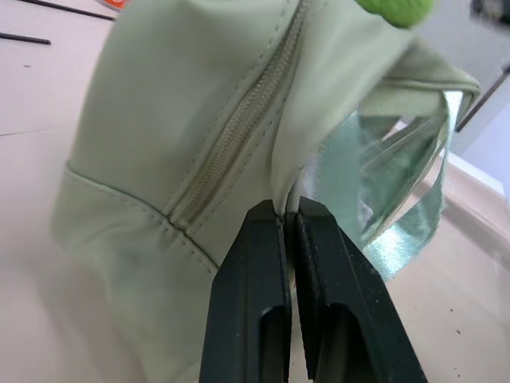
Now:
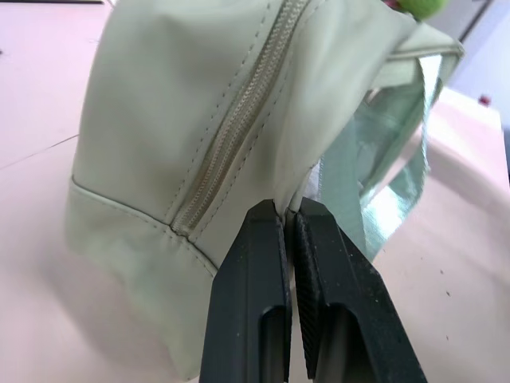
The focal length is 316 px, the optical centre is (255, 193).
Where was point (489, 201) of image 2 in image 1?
[498, 257]
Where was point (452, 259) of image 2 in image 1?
[462, 301]
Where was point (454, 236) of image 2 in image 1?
[464, 280]
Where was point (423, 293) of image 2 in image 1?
[433, 326]
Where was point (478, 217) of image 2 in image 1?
[487, 268]
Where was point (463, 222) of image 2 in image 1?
[472, 269]
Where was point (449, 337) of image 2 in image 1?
[461, 376]
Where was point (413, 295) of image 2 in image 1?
[422, 326]
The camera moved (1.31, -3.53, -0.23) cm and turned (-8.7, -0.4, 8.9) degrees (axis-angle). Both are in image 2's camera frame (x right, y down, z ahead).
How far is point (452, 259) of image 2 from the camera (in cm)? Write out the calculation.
In image 1: (462, 301)
Lens distortion: small
With the camera's turn undone = (462, 301) rotated by (8.7, 0.4, -8.9) degrees = (469, 218)
Disparity in y = 218 - 259 = -41 px
Pixels from centre = 218 - 193 = 25 px
Depth = (focal length · move down - pixels from centre · move ahead) / disparity = (316 · (-3.53) - 25 · (-0.23)) / (-41) = (-1115.48 - (-5.75)) / (-41) = -1109.73 / (-41) = 27.1 cm
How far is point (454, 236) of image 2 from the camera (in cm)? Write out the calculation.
In image 1: (464, 280)
Lens distortion: small
With the camera's turn undone = (464, 280) rotated by (8.7, 0.4, -8.9) degrees = (470, 198)
Disparity in y = 198 - 236 = -38 px
Pixels from centre = 198 - 193 = 5 px
Depth = (focal length · move down - pixels from centre · move ahead) / disparity = (316 · (-3.53) - 5 · (-0.23)) / (-38) = (-1115.48 - (-1.15)) / (-38) = -1114.33 / (-38) = 29.3 cm
